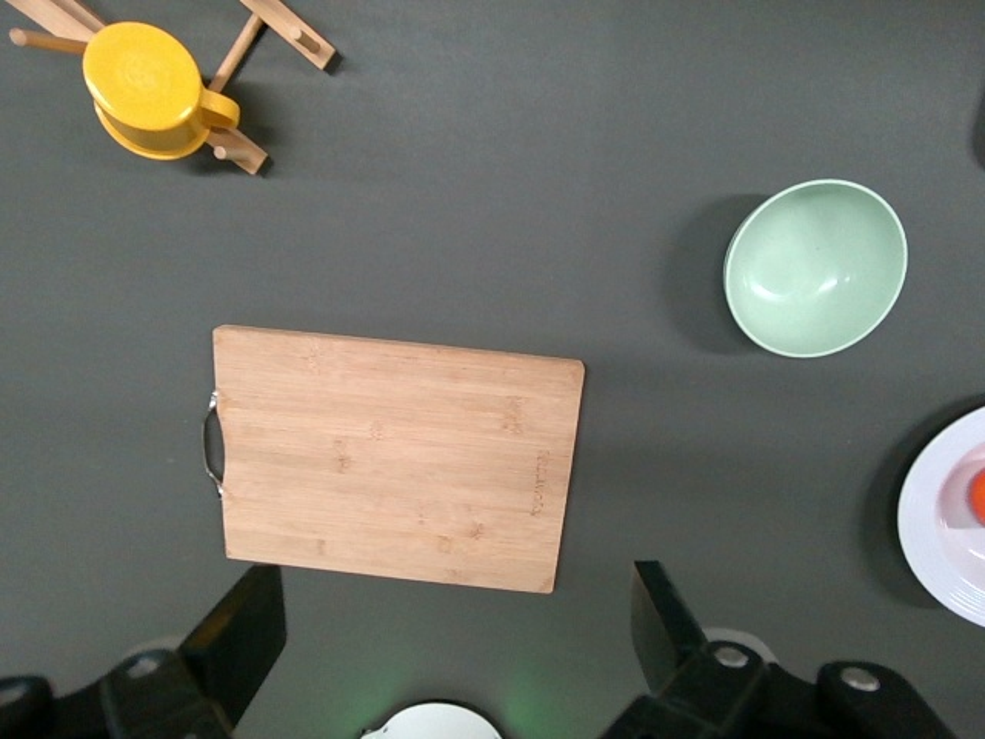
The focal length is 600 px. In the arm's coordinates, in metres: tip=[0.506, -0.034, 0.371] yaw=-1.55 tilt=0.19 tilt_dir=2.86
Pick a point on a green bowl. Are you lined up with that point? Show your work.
Green bowl: pixel (816, 262)
Where the gripper would land: (509, 332)
Offset right in the image ≈ 0.253 m
Offset up in the image ≈ 0.059 m
Image right, in the arm's axes = (cos(yaw), sin(yaw)) = (cos(-1.55), sin(-1.55)) = (0.021, -1.000)
Image up, in the arm's axes = (-sin(yaw), cos(yaw)) = (1.000, 0.021)
Move = offset right · image right + offset up · image up = 0.253 · (0.021, -1.000) + 0.059 · (1.000, 0.021) = (0.064, -0.252) m
Target = tip + move = (0.506, -0.034) + (0.064, -0.252) = (0.570, -0.286) m
Length of the move = √(0.064² + (-0.252)²) = 0.260 m
Lined up (within 0.02 m)? 0.260 ≥ 0.02, so no
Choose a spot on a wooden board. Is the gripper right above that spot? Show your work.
Wooden board: pixel (385, 458)
Where the gripper would land: (509, 332)
Offset right in the image ≈ -0.115 m
Offset up in the image ≈ -0.115 m
Image right, in the arm's axes = (cos(yaw), sin(yaw)) = (cos(-1.55), sin(-1.55)) = (0.021, -1.000)
Image up, in the arm's axes = (-sin(yaw), cos(yaw)) = (1.000, 0.021)
Move = offset right · image right + offset up · image up = -0.115 · (0.021, -1.000) + (-0.115) · (1.000, 0.021) = (-0.117, 0.113) m
Target = tip + move = (0.506, -0.034) + (-0.117, 0.113) = (0.389, 0.079) m
Length of the move = √((-0.117)² + 0.113²) = 0.163 m
Lined up (within 0.02 m)? 0.163 ≥ 0.02, so no
